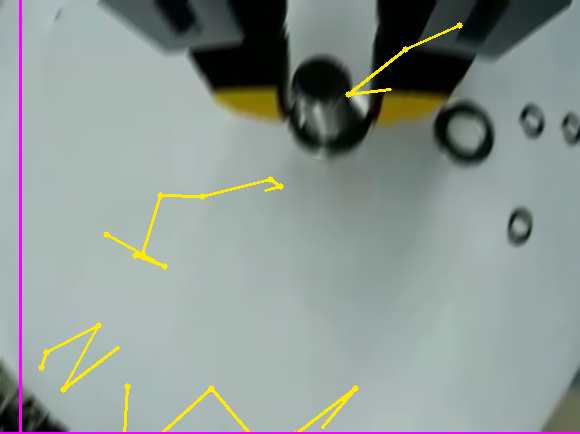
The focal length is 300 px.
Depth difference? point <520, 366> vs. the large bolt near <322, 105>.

around 1.8 in

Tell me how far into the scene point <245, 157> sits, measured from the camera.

around 6.3 in

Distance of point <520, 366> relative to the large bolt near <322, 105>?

around 7.7 in

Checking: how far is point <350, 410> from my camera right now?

around 6.1 in

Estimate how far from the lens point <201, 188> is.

around 6.5 in

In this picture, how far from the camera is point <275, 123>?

around 6.2 in

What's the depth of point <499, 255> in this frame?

around 5.3 in

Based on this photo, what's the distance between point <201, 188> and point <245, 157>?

around 1.2 in

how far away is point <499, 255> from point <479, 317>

around 1.5 in

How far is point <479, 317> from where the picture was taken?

around 5.4 in

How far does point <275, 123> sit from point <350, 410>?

around 7.0 in

